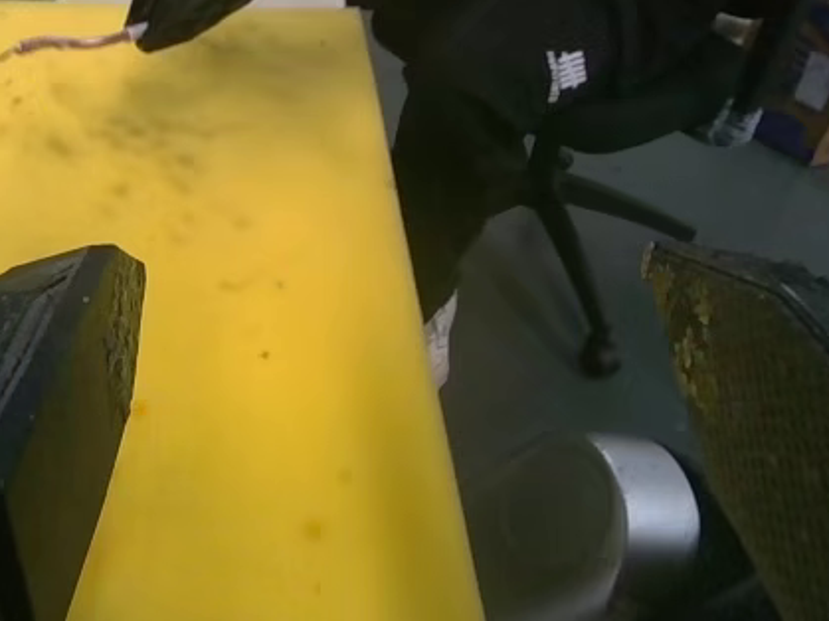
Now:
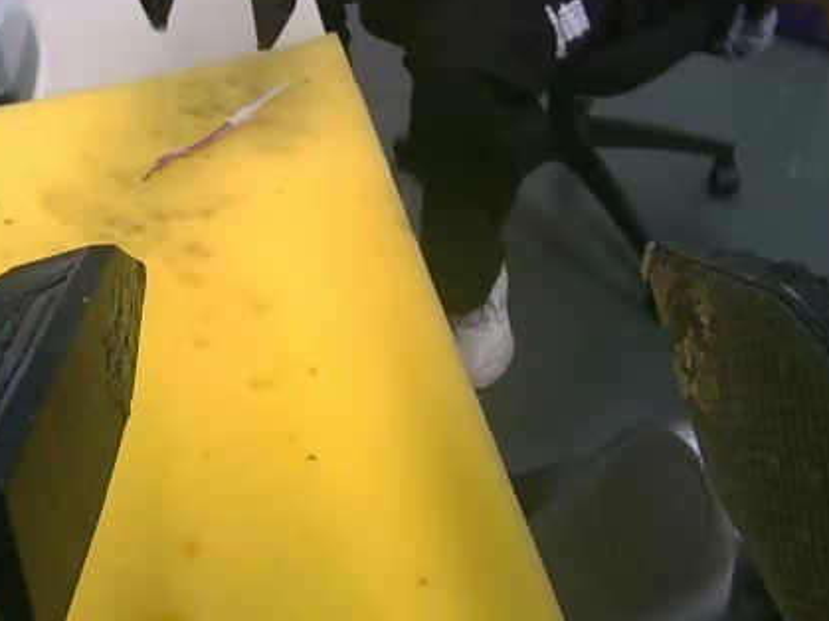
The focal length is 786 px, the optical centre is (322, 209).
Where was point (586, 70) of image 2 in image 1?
[574, 119]
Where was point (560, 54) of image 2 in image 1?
[552, 99]
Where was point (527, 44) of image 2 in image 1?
[523, 81]
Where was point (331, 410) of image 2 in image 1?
[290, 320]
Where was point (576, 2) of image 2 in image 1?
[578, 55]
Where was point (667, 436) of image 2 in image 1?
[582, 444]
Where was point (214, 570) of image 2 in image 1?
[157, 429]
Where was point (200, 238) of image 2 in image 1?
[197, 154]
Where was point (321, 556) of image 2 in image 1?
[258, 437]
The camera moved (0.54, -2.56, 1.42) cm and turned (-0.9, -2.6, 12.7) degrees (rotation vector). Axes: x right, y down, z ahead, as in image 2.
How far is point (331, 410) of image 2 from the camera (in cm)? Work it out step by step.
Same point in image 1: (290, 320)
Lens distortion: small
Corrected for the turn = (290, 320) rotated by (0.9, 2.6, -12.7) degrees = (349, 308)
Disparity in y = 308 - 410 = -102 px
Pixels from centre = 308 - 209 = 99 px
Depth = (focal length * move down - pixels from centre * move ahead) / disparity = (786 * (-2.56) - 99 * 1.42) / (-102) = (-2012.16 - 140.58) / (-102) = -2152.74 / (-102) = 21.1 cm
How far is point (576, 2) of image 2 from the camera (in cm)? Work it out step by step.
Same point in image 1: (578, 55)
Lens distortion: small
Corrected for the turn = (578, 55) rotated by (0.9, 2.6, -12.7) degrees = (576, -18)
Disparity in y = -18 - 2 = -20 px
Pixels from centre = -18 - 209 = -227 px
Depth = (focal length * move down - pixels from centre * move ahead) / disparity = (786 * (-2.56) - (-227) * 1.42) / (-20) = (-2012.16 - (-322.34)) / (-20) = -1689.82 / (-20) = 84.5 cm
